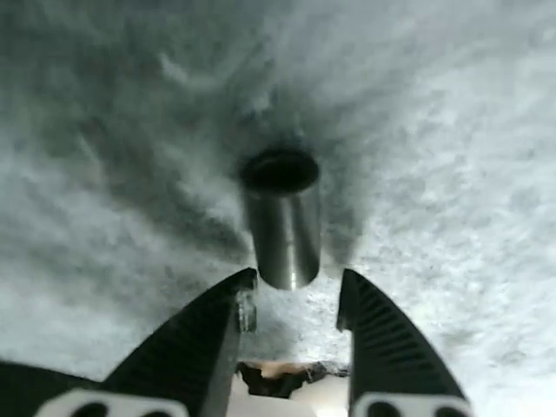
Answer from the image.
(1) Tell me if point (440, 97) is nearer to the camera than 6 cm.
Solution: no
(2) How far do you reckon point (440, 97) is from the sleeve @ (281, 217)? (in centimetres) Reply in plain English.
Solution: Around 4.4 cm, point to point.
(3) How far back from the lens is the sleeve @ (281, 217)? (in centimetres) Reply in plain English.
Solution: 9.2 cm, roughly.
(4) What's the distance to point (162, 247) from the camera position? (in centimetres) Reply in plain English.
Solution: It's about 12.1 cm away.
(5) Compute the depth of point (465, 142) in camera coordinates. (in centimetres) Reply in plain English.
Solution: The camera is 9.2 cm from point (465, 142).
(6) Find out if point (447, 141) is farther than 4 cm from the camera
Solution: yes
